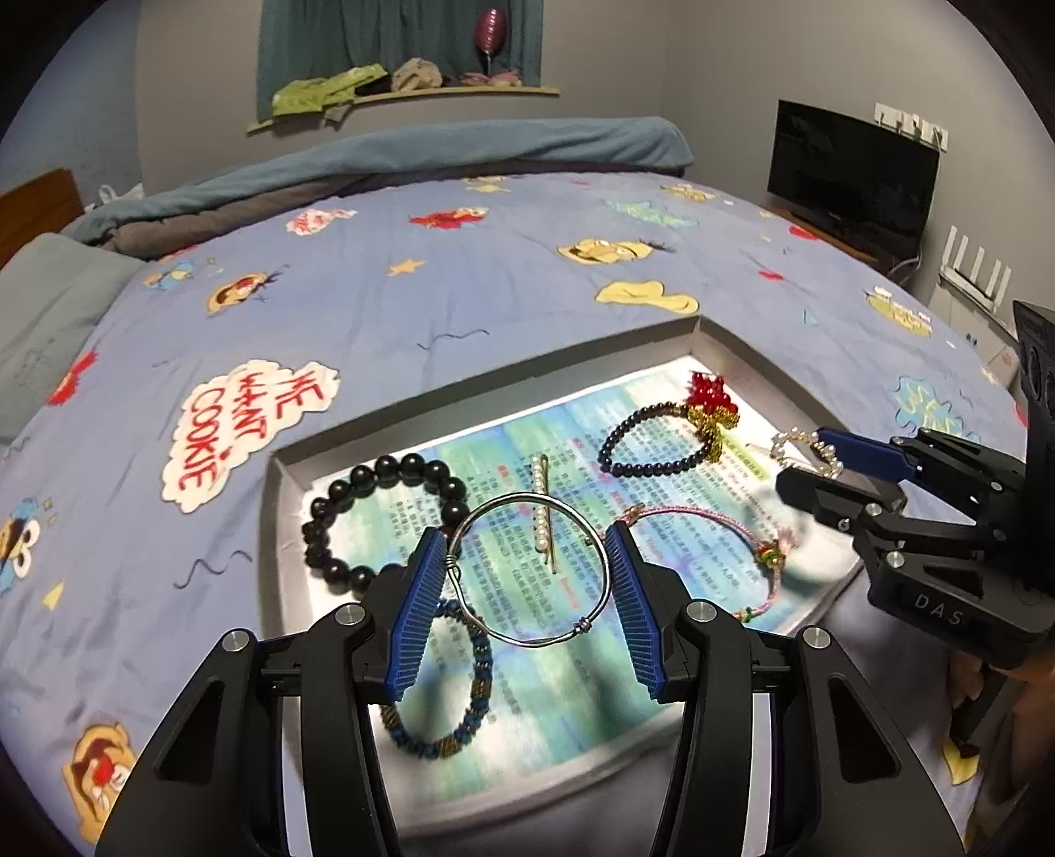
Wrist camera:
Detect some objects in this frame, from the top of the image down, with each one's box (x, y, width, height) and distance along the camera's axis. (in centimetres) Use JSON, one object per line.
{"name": "black bead bracelet", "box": [597, 402, 116, 75], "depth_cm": 21.4}
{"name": "black bead bracelet", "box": [301, 453, 169, 141], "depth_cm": 20.7}
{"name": "pearl hair clip", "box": [531, 454, 26, 120], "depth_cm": 18.9}
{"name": "pink braided bracelet", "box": [618, 504, 177, 120], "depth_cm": 16.2}
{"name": "blue bead bracelet", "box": [380, 599, 113, 161], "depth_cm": 11.7}

